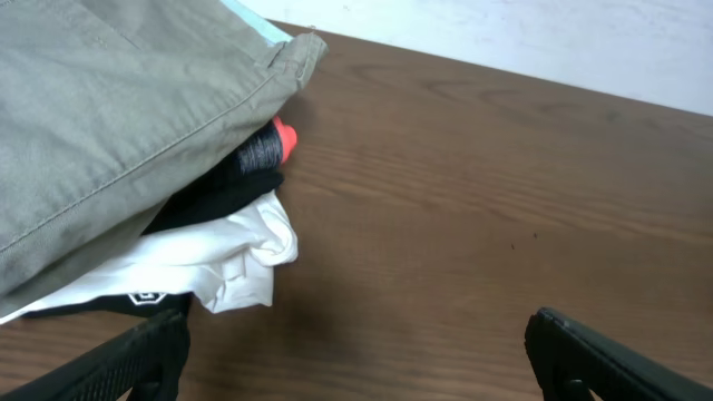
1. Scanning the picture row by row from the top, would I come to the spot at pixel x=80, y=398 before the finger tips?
No
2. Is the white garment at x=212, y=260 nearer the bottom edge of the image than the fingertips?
No
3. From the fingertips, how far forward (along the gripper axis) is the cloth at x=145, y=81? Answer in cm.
12.7 cm
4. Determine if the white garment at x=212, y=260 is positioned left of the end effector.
Yes
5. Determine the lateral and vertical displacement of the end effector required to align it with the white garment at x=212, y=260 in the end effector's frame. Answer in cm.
Left: 9.7 cm, then down: 6.9 cm
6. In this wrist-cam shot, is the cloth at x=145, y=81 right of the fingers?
No
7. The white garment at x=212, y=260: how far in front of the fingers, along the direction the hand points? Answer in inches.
5.0 in
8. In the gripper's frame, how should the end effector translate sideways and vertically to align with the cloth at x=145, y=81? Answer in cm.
Left: 11.2 cm, then up: 4.5 cm
